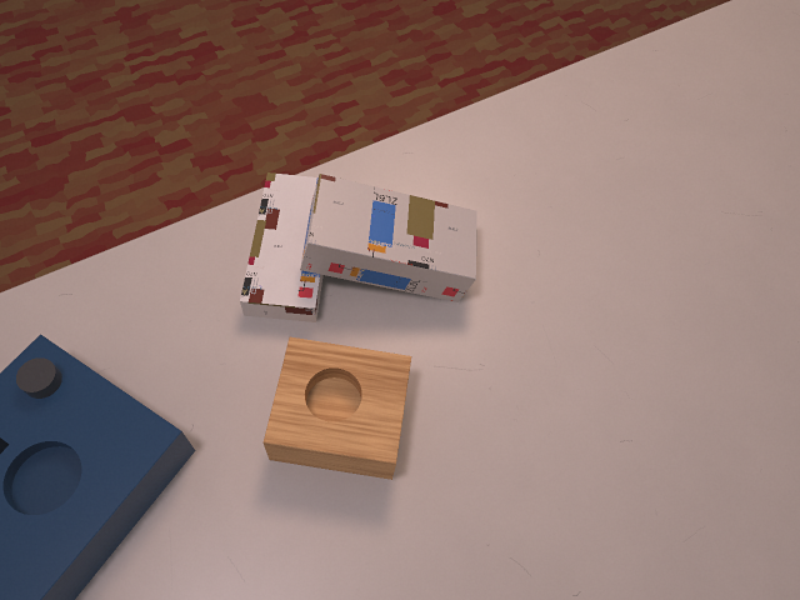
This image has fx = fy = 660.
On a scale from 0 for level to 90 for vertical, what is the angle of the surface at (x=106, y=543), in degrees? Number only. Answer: 90
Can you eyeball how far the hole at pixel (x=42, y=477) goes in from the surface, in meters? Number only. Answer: 0.01
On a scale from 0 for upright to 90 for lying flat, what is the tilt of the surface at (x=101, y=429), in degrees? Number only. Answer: 90
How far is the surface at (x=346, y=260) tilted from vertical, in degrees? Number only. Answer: 0
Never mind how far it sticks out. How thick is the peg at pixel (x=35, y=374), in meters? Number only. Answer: 0.02
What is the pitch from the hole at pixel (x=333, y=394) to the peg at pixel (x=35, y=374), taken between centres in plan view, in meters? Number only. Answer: 0.19
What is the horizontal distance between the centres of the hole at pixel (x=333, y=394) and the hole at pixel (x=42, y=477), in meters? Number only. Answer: 0.18
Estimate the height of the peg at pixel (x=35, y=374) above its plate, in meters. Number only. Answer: 0.01
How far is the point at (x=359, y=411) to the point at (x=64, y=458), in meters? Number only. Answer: 0.19
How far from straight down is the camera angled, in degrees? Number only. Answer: 29
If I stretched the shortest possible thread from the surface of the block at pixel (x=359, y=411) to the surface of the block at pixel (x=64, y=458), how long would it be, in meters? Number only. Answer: 0.05
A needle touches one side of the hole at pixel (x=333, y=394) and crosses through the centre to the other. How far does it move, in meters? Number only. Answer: 0.04
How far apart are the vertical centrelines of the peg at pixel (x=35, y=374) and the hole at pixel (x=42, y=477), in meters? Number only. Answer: 0.06
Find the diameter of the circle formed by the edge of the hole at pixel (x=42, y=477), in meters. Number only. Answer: 0.04
